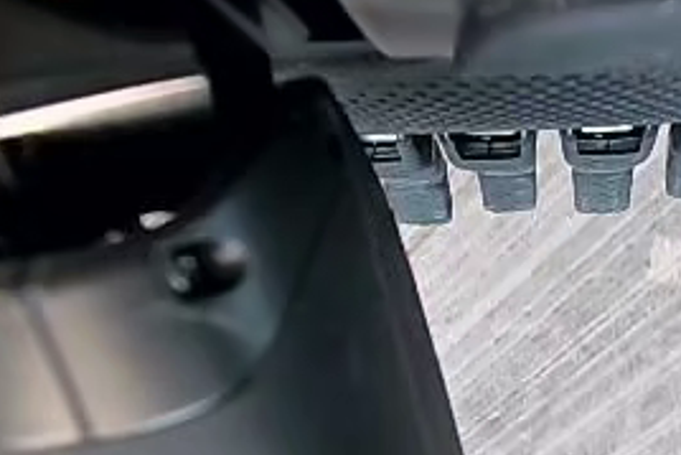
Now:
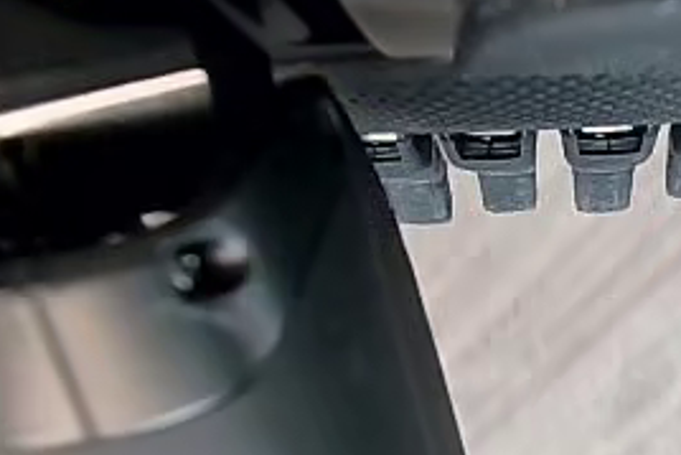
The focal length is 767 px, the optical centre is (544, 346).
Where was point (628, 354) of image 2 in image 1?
hidden
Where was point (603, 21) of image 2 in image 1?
on the gripper
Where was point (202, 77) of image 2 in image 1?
on the gripper
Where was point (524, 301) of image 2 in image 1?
hidden
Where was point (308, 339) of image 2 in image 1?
on the gripper
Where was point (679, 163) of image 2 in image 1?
on the gripper
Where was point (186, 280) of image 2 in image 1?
on the gripper
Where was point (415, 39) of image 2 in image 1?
on the gripper
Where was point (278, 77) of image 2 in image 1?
on the gripper
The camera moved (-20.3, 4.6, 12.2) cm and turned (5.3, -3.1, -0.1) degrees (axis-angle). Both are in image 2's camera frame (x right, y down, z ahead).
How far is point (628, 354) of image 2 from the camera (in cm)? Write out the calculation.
Same point in image 1: hidden, so can't triangulate
Estimated depth ≈ 66.4 cm
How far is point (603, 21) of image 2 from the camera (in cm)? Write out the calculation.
Same point in image 1: it moves with the camera, so can't triangulate
Estimated depth ≈ 6.2 cm
